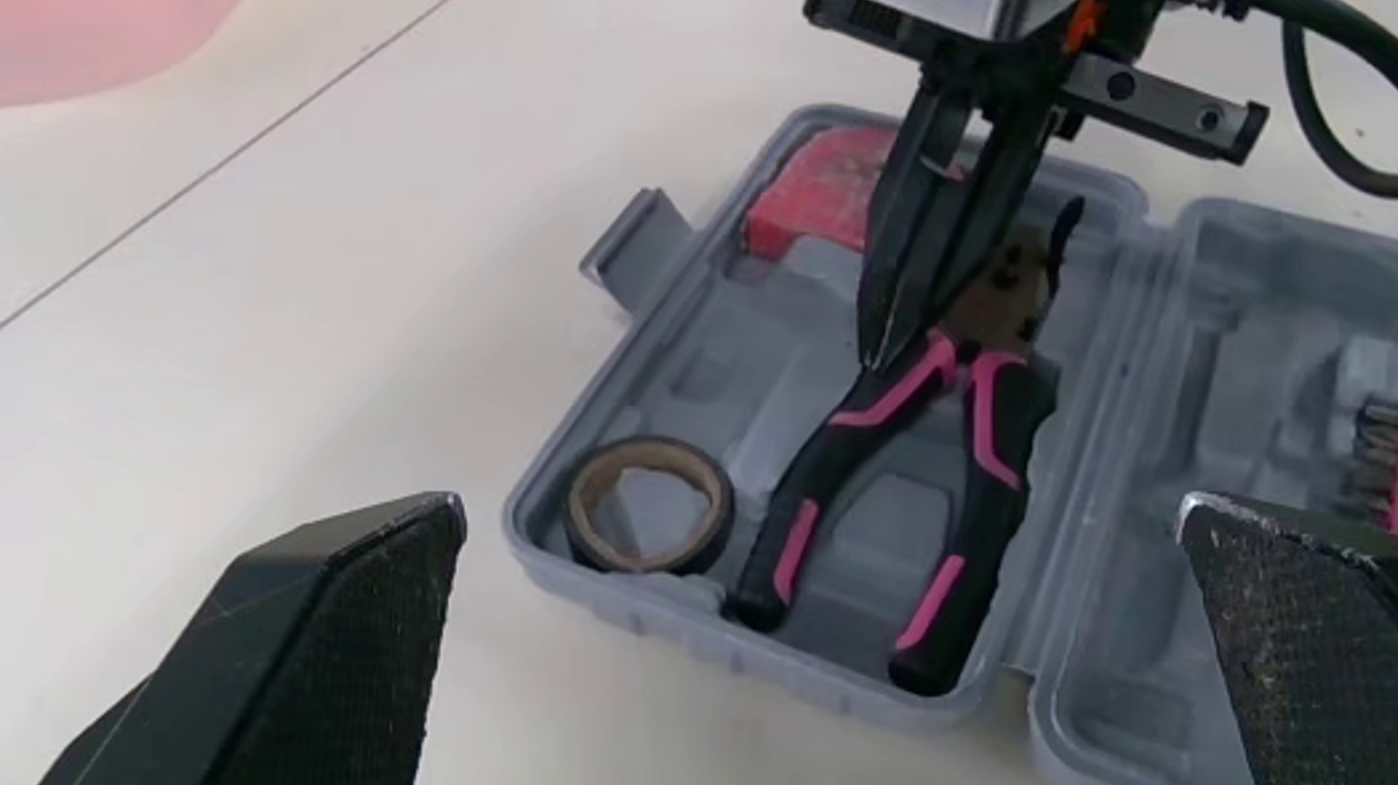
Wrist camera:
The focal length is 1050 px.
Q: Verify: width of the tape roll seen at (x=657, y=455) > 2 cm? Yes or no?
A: yes
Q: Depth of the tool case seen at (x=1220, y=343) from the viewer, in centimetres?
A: 28.5 cm
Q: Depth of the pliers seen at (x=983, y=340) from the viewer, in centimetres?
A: 28.7 cm
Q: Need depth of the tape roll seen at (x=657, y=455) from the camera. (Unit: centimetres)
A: 26.9 cm
